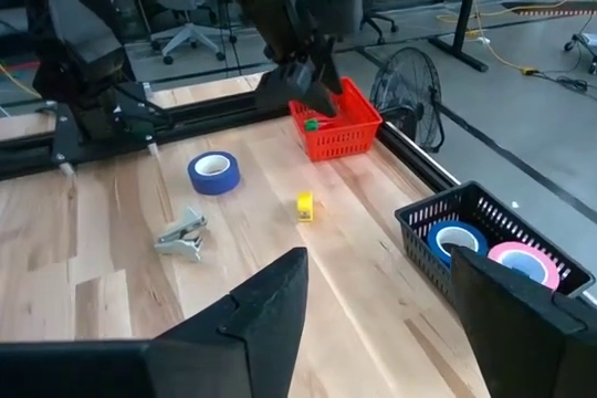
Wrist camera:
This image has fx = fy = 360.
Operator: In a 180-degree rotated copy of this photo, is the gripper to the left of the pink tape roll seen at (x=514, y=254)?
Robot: no
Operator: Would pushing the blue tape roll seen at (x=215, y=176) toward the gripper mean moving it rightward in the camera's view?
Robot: yes
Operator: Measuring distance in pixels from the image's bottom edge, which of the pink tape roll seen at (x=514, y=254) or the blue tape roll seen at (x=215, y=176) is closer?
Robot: the pink tape roll
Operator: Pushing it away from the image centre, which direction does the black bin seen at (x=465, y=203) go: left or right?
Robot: right
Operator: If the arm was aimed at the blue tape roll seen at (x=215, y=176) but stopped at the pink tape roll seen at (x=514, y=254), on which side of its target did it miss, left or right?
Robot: right
